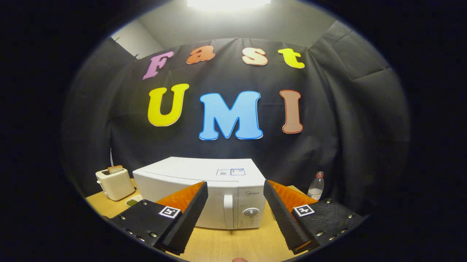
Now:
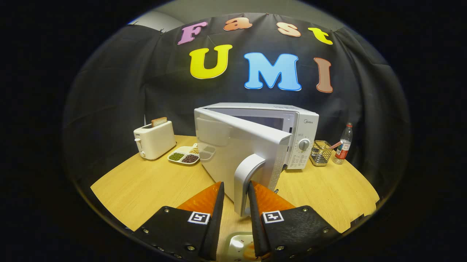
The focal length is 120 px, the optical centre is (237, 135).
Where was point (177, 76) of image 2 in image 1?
[136, 120]
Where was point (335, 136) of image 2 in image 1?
[307, 178]
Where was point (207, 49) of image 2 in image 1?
[165, 89]
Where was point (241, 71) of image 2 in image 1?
[196, 118]
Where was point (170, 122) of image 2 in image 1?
[126, 170]
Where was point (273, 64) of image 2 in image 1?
[230, 107]
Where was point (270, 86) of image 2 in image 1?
[227, 135]
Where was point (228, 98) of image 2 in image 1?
[182, 148]
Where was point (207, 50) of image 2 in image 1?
[165, 91]
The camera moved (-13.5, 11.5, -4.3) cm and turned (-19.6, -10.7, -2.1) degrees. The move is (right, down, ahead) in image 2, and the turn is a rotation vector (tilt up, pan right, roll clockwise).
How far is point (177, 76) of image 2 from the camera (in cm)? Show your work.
Same point in image 1: (136, 120)
Lens distortion: too large to triangulate
Depth by eye ≈ 68.7 cm
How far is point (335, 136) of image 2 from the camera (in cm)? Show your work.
Same point in image 1: (307, 178)
Lens distortion: too large to triangulate
Depth by eye ≈ 60.2 cm
